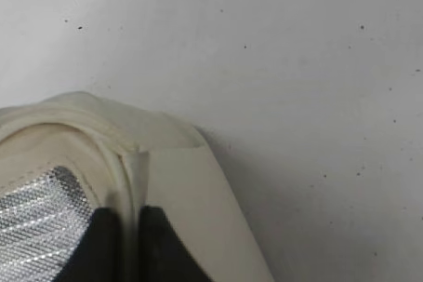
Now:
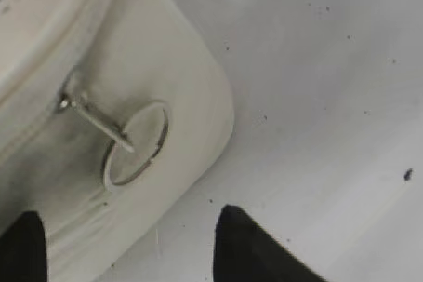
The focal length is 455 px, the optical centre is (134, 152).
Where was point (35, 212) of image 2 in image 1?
on the gripper
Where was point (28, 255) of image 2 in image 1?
on the gripper
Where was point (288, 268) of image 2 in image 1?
on the gripper
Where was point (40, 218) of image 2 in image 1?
on the gripper
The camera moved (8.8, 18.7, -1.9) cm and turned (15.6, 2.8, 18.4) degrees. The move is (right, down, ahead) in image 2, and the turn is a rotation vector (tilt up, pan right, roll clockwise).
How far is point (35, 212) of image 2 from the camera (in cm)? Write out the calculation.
In image 1: it moves with the camera, so can't triangulate
Estimated depth ≈ 11.5 cm
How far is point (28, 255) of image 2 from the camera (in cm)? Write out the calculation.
In image 1: it moves with the camera, so can't triangulate
Estimated depth ≈ 10.2 cm
